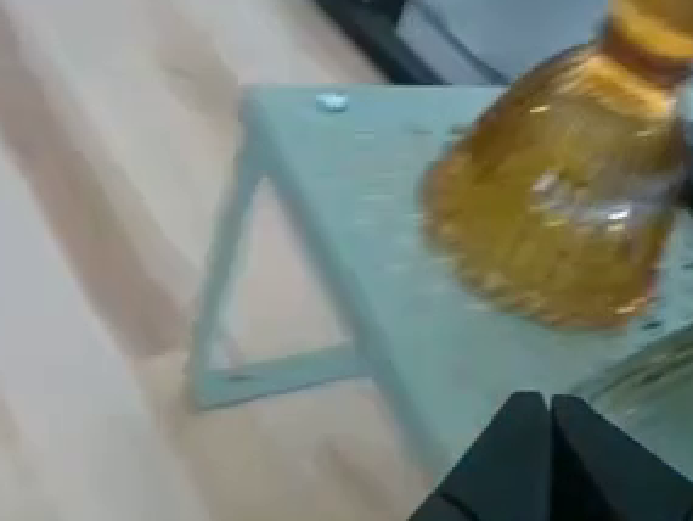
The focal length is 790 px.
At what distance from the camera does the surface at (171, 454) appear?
29.6 cm
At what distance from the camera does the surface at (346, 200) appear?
20.2 cm
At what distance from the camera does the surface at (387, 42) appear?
52.4 cm
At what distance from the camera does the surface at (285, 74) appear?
49.1 cm
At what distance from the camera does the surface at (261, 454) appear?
30.4 cm
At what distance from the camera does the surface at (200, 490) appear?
28.8 cm
